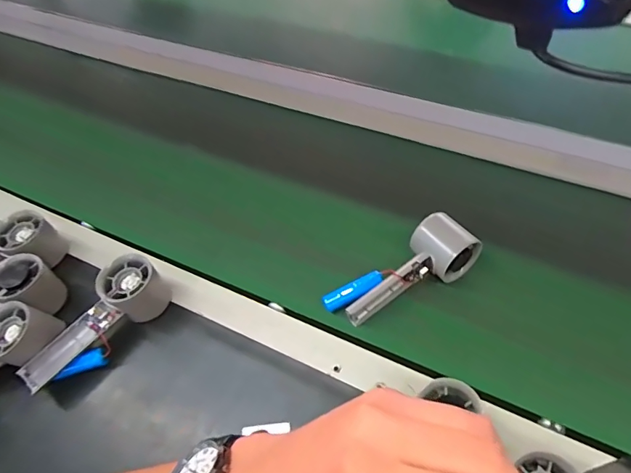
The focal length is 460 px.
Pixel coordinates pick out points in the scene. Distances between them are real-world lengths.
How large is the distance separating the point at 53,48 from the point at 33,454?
0.899 m

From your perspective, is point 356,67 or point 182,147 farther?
point 356,67

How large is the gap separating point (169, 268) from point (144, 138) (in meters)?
0.971

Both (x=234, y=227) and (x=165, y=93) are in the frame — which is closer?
(x=165, y=93)

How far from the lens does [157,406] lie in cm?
46.5

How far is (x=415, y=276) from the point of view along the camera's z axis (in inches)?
19.01

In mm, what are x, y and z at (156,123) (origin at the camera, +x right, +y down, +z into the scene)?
(-469, -335, 1398)

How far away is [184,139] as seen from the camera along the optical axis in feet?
4.917

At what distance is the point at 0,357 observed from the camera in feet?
1.516

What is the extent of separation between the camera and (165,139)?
4.738 ft

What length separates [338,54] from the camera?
1.684m

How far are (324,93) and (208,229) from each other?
0.653 m

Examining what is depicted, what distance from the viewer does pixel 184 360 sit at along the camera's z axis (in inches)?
19.22

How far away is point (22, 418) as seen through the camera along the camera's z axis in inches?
18.51

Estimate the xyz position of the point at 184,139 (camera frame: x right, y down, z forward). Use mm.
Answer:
(-415, -310, 1501)

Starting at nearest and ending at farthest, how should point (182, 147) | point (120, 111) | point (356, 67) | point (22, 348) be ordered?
point (22, 348) → point (120, 111) → point (182, 147) → point (356, 67)

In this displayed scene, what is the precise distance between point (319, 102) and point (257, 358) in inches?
52.32

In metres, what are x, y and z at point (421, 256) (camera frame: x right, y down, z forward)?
(0.112, 0.021, 0.476)

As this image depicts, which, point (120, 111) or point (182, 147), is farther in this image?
point (182, 147)

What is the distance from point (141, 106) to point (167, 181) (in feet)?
0.853

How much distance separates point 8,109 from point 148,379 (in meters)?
0.794

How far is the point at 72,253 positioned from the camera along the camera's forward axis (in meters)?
0.593

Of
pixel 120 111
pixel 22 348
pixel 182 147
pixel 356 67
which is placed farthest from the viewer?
pixel 356 67
